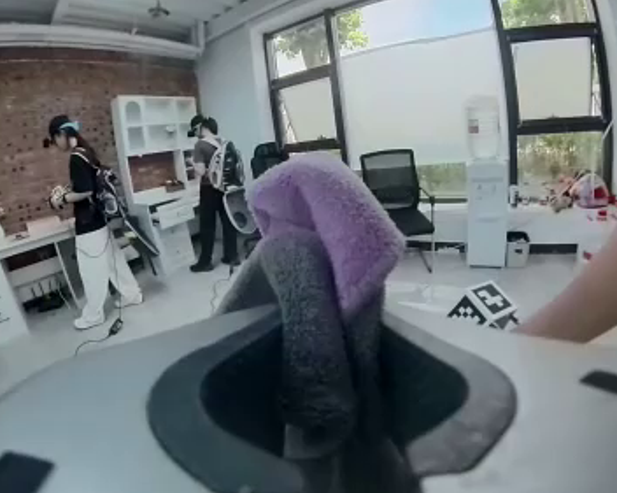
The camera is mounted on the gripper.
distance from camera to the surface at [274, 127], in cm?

~311.1 centimetres

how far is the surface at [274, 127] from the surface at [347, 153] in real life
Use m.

~1.072 metres

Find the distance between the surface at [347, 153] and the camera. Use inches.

~109.3 inches

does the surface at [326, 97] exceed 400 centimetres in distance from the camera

No

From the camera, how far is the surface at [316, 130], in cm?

~290.5 centimetres

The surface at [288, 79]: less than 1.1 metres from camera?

No

